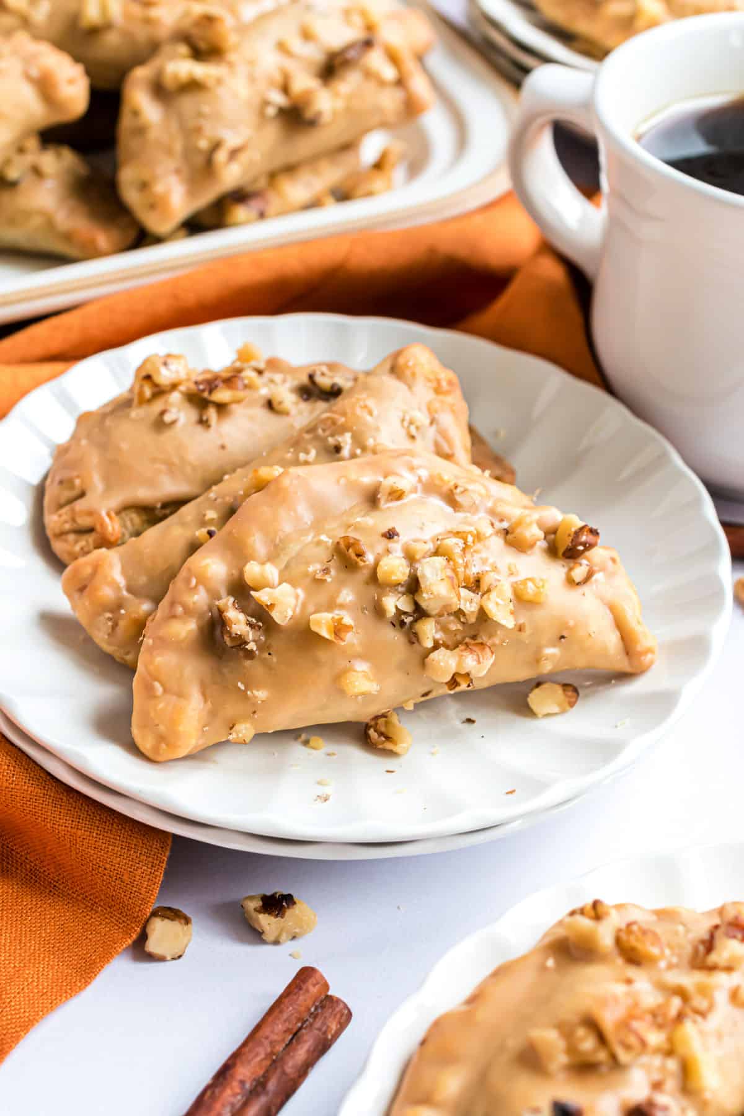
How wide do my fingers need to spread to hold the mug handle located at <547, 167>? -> The mug handle located at <547, 167> is approximately 3 cm in width.
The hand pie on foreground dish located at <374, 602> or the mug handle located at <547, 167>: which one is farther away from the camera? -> From the camera's viewpoint, the farther of the hand pie on foreground dish located at <374, 602> and the mug handle located at <547, 167> is the mug handle.
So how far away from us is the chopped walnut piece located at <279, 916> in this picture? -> The chopped walnut piece located at <279, 916> sits 43 cm from the camera.
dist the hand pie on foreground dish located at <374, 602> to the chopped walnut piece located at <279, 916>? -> The estimated distance from the chopped walnut piece located at <279, 916> to the hand pie on foreground dish located at <374, 602> is 8 cm.
